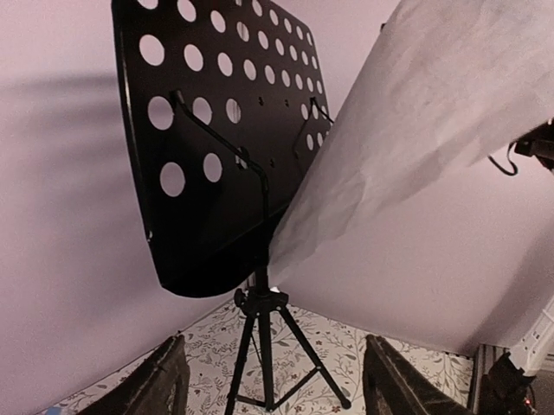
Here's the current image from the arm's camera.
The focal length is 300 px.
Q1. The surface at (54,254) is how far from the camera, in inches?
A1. 17.6 in from the camera.

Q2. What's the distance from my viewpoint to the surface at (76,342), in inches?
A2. 19.2 in or so.

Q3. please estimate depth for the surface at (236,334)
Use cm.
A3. Approximately 72.0 cm.

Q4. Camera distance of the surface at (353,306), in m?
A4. The camera is 0.775 m from the surface at (353,306).

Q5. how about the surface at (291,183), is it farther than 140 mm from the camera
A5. Yes.

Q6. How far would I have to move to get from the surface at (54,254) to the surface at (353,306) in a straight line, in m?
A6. Estimated: 0.745 m.

